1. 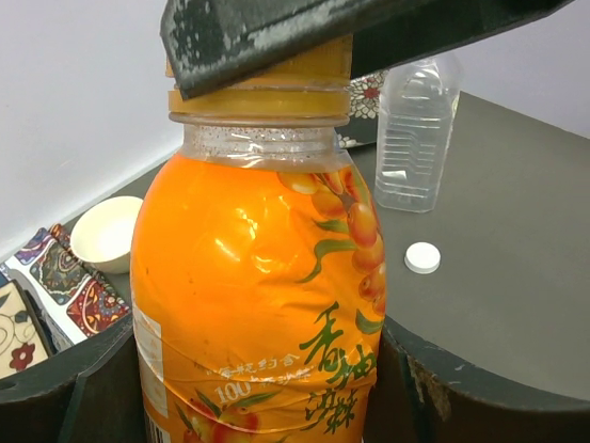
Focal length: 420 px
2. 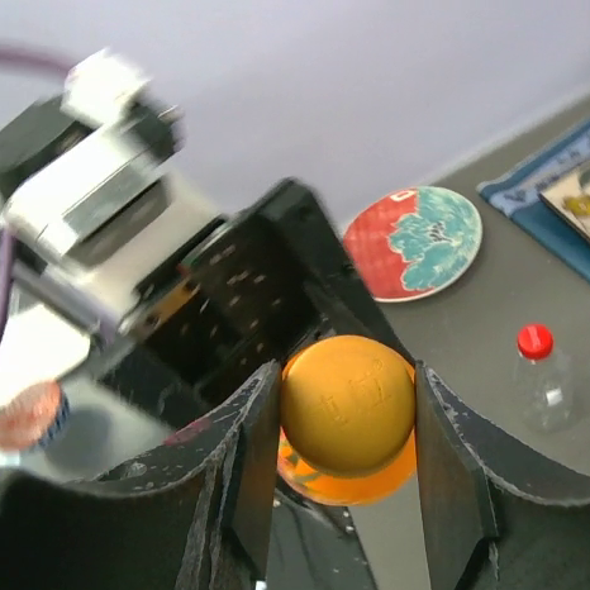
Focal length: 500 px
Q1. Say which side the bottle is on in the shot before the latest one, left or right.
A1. right

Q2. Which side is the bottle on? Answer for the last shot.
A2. right

